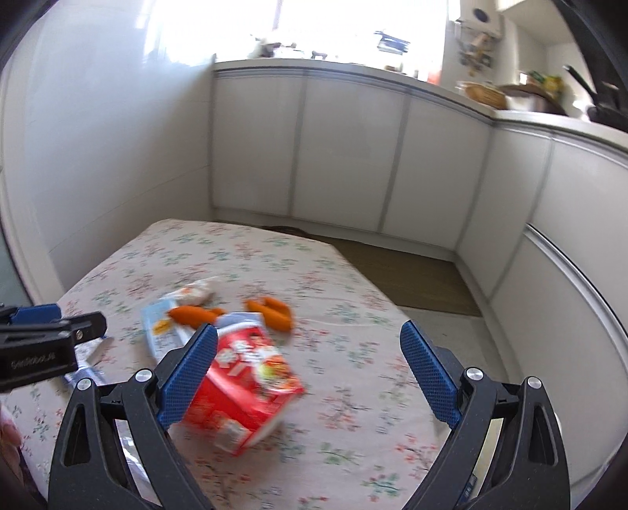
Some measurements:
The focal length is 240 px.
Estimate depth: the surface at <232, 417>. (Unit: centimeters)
approximately 14.2 centimeters

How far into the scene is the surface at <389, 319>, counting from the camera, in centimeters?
approximately 36.1 centimeters

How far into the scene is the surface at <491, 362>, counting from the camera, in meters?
approximately 0.567 meters

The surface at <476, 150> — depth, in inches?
approximately 29.9 inches

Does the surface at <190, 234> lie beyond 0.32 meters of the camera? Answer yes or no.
yes

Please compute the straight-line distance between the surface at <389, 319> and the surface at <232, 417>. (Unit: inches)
approximately 11.3 inches

